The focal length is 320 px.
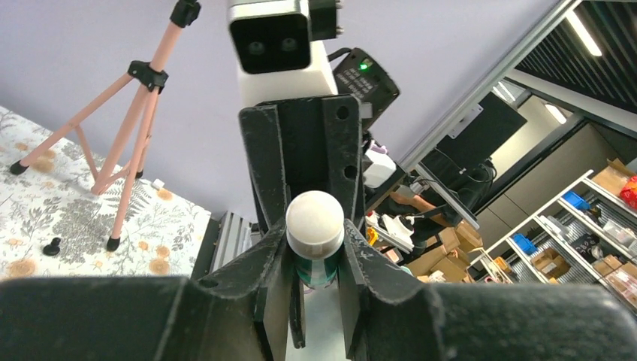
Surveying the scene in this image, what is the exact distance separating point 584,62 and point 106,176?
461.5 cm

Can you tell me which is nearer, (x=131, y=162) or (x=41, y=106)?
(x=131, y=162)

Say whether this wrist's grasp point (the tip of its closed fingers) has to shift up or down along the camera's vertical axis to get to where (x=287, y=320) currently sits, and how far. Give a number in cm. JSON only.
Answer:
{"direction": "down", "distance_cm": 3.0}

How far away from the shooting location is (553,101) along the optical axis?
417.2cm

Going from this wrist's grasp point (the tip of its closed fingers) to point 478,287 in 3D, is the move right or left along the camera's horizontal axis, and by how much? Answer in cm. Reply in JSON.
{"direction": "right", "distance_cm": 1.9}

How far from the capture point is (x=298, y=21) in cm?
16.5

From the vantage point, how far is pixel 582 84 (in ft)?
12.46

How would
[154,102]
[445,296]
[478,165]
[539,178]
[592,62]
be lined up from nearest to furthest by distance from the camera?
[445,296] < [154,102] < [478,165] < [592,62] < [539,178]

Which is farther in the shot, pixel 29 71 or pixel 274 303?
pixel 29 71

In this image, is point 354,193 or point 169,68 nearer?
point 354,193

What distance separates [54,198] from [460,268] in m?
3.31

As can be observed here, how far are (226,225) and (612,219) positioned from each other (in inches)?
155.60

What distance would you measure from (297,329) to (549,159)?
4.83 meters

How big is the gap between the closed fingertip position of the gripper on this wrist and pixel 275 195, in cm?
3.6

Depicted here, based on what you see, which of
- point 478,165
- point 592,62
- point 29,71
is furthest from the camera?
point 592,62

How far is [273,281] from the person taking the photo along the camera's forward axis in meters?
0.08

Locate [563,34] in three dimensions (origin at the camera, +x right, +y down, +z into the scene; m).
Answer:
(2.663, -1.634, 3.490)

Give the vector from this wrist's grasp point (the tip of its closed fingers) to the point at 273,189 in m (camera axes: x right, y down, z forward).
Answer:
(-0.023, -0.015, 0.026)

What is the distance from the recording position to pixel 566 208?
3.57 metres

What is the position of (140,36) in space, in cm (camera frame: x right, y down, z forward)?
(-37.4, -30.6, 66.5)

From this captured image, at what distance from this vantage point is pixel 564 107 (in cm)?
403.4

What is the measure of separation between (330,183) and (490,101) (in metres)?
0.88

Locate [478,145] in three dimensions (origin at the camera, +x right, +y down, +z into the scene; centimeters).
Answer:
(45.1, -10.9, 91.2)

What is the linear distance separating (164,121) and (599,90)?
4682 mm

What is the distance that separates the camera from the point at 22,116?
71.3 cm

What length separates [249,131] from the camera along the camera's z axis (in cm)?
17.6

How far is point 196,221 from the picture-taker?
0.79 meters
